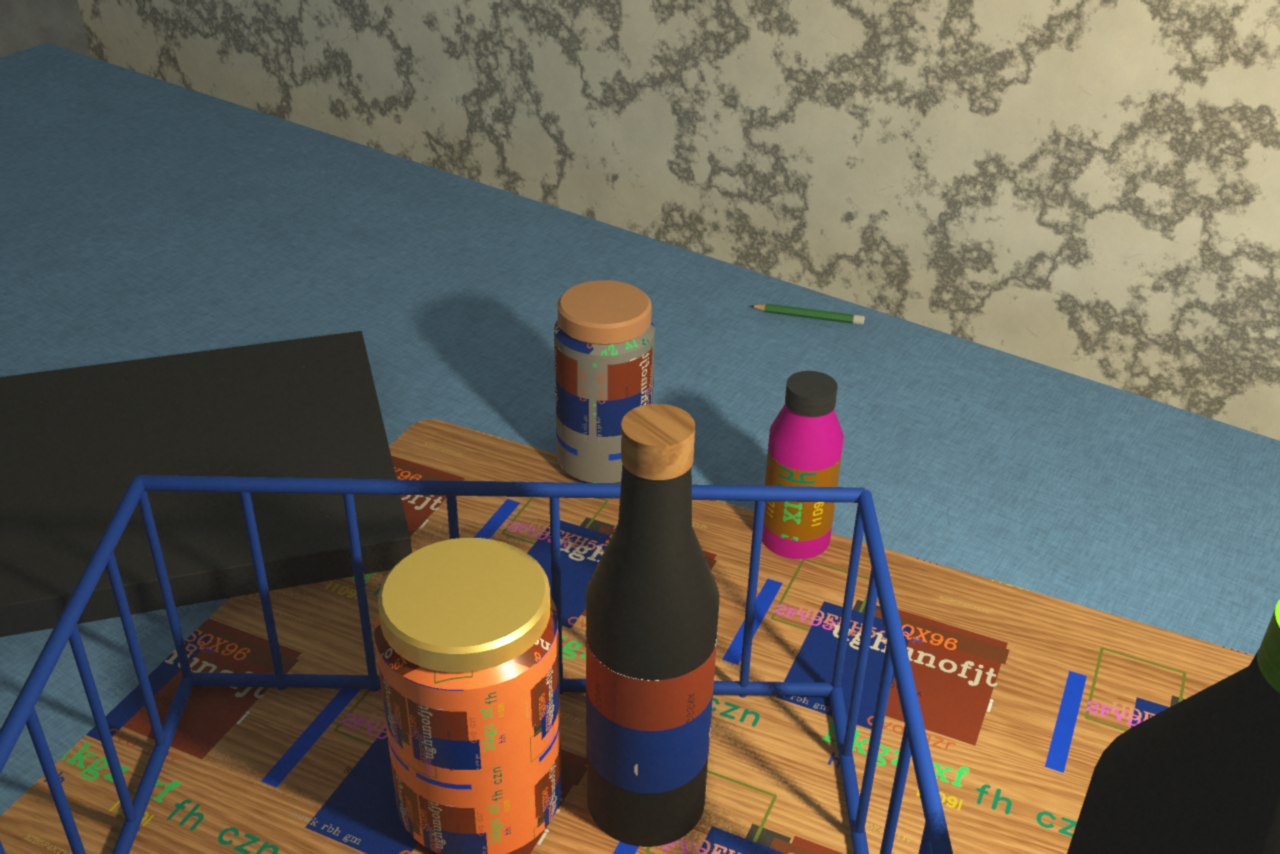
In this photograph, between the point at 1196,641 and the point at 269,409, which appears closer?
the point at 1196,641

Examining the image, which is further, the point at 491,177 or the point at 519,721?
the point at 491,177

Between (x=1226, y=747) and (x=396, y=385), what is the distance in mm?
722

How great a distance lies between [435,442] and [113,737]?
0.302 metres

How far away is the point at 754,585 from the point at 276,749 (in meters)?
0.264

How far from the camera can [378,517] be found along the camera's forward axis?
81.1 centimetres

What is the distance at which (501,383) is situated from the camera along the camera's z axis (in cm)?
98.0

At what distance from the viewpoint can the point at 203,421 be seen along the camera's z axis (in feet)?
2.925

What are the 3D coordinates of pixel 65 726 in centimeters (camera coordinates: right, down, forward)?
(-30.5, 15.9, 70.1)

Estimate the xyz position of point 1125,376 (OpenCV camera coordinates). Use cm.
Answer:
(38.6, -4.0, 104.9)

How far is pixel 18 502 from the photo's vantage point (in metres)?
0.817

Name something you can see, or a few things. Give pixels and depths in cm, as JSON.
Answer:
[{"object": "jar", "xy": [471, 695], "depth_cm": 56.7}]

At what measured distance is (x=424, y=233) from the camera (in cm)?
117.7

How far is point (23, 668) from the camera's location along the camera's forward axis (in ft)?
2.410

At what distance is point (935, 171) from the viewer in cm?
105.8

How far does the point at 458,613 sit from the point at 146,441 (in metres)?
0.394

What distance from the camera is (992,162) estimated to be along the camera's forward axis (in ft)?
3.369

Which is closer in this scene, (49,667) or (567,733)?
(49,667)
